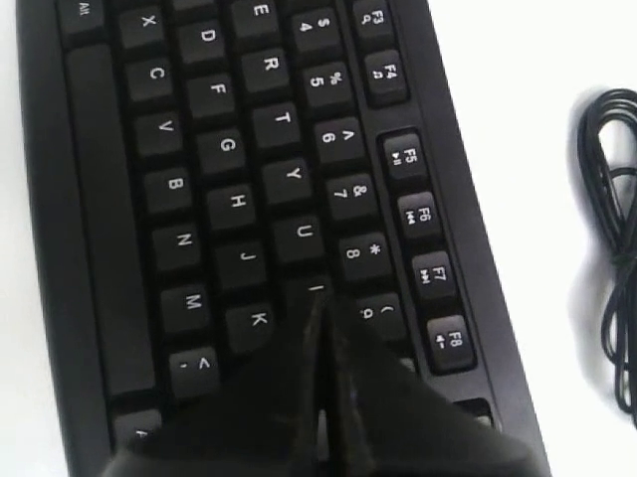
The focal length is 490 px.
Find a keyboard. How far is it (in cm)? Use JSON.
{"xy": [240, 158], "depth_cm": 15.7}
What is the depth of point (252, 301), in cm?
15.1
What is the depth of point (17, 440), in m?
0.164
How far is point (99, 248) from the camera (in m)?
0.157
